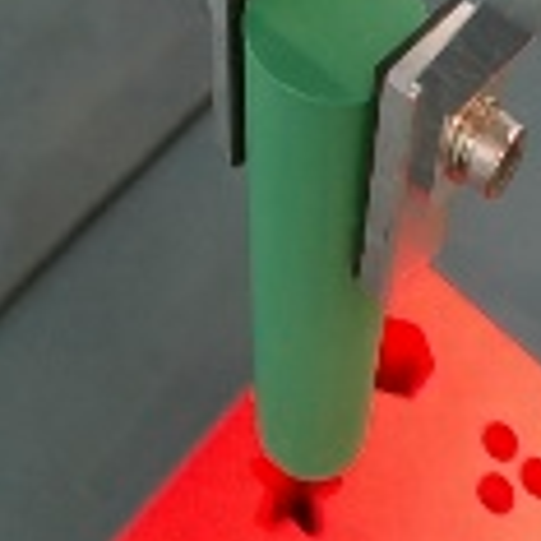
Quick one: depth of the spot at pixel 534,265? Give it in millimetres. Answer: Roughly 426 millimetres
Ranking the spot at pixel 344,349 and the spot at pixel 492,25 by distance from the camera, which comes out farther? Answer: The spot at pixel 344,349
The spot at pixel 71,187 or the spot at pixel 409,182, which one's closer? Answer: The spot at pixel 409,182
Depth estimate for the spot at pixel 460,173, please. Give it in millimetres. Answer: Roughly 120 millimetres
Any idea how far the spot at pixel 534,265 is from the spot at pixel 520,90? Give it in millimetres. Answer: Roughly 115 millimetres
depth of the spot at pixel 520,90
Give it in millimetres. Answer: Roughly 497 millimetres
